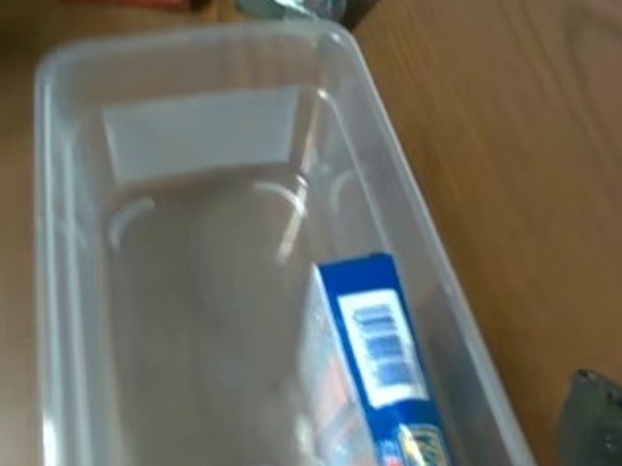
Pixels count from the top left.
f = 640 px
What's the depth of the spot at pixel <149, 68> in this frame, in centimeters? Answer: 25.2
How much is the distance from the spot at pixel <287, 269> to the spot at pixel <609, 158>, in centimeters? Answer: 19.8
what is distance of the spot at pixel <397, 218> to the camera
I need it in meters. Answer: 0.236
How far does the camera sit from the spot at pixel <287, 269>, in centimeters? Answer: 31.8
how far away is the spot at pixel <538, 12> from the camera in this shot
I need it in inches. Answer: 17.0
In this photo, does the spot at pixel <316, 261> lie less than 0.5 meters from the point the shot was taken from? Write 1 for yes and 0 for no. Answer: 1
